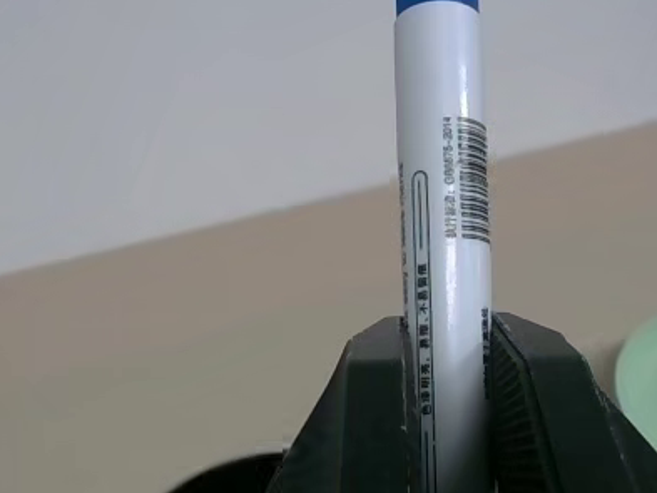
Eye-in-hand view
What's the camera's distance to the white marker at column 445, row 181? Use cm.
Somewhere near 9.6 centimetres.
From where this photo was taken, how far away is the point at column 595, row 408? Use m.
About 0.067 metres.
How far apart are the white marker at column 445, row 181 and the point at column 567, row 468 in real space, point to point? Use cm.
That's roughly 4.8 centimetres.
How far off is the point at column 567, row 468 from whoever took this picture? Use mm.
The depth is 60 millimetres.
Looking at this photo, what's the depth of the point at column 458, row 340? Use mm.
Depth: 90 millimetres.
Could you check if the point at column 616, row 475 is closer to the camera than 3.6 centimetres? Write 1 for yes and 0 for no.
0
